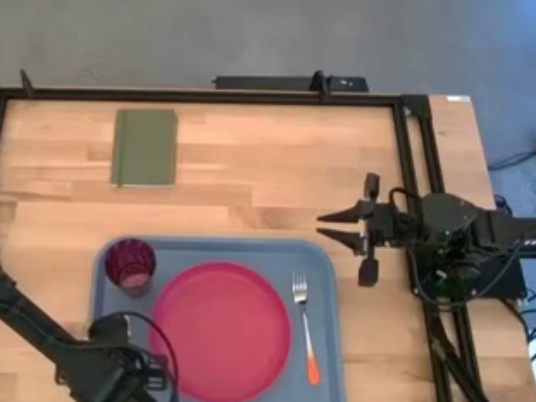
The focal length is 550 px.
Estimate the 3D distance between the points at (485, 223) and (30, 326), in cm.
69.3
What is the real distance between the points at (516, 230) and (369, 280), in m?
0.24
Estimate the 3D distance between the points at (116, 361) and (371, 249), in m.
0.45
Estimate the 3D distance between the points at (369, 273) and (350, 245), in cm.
7.5
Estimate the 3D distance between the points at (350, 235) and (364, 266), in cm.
5.8
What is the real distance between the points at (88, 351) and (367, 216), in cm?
50.9
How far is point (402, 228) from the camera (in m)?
0.88
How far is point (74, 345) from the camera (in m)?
0.70
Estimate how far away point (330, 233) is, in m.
0.92
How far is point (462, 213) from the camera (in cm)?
79.9
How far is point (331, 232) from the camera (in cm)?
92.3
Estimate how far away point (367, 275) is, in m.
0.87
